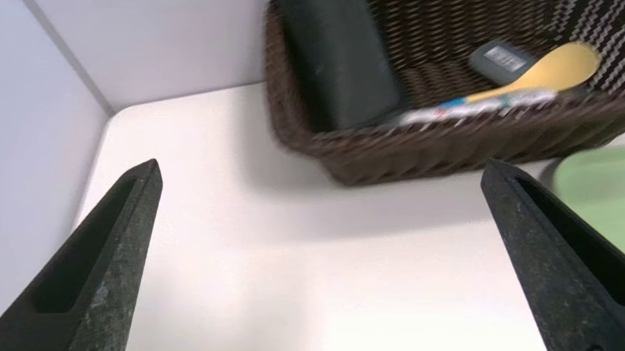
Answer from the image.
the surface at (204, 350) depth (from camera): 32.7 cm
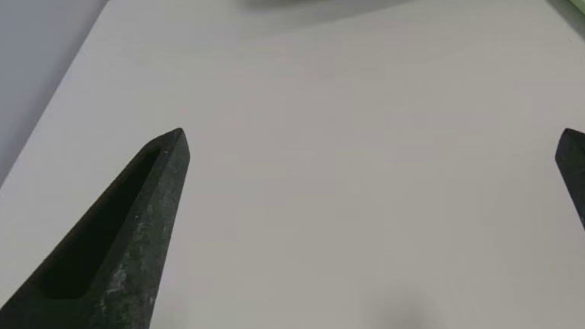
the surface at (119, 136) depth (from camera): 37.5 cm
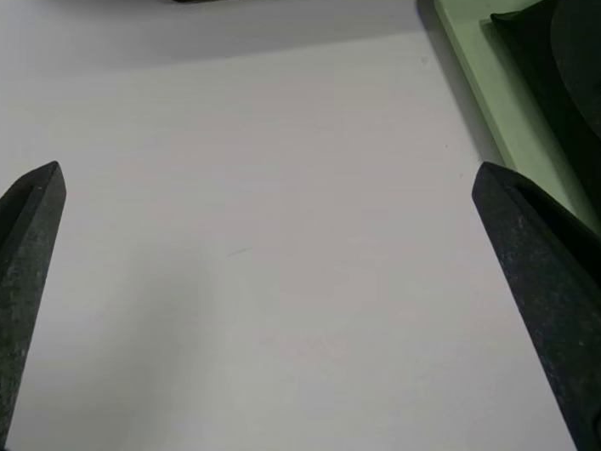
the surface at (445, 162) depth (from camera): 31.6 cm
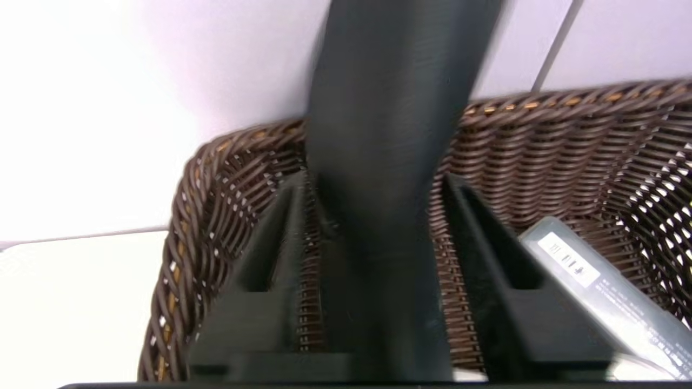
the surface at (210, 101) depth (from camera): 17.0 cm
